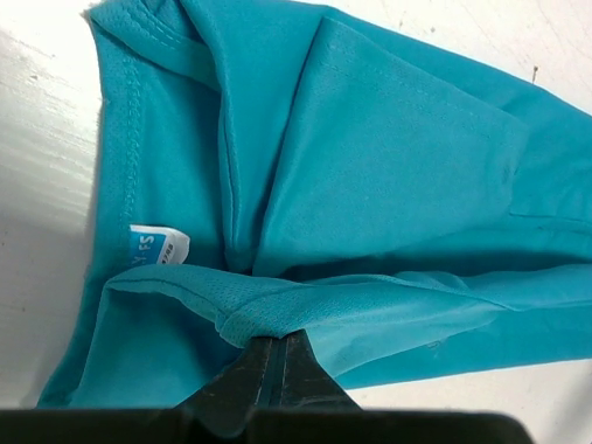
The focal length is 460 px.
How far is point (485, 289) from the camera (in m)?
0.271
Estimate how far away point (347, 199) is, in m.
0.210
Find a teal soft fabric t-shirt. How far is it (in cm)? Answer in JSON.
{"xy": [382, 195], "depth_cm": 21.8}
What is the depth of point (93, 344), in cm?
17.3
